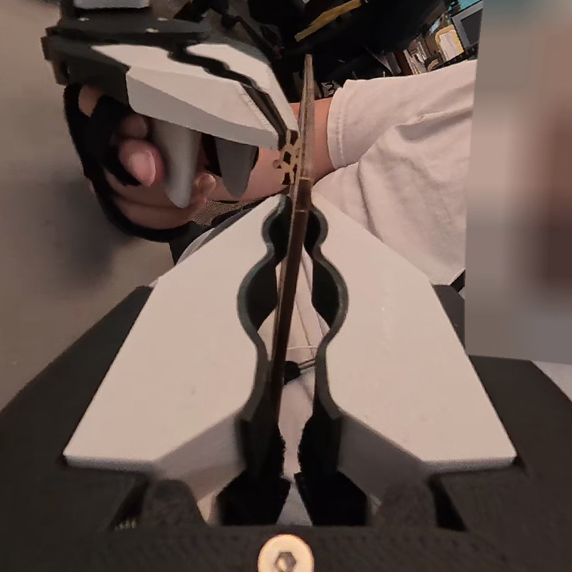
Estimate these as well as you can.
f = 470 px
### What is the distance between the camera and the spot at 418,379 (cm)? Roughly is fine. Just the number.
8

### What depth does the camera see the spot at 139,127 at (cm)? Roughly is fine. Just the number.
19

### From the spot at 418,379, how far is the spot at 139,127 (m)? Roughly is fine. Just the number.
0.16

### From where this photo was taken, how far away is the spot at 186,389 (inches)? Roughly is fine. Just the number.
3

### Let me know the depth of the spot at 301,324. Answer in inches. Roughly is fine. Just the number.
16

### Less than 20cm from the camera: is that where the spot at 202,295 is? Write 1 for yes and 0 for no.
1

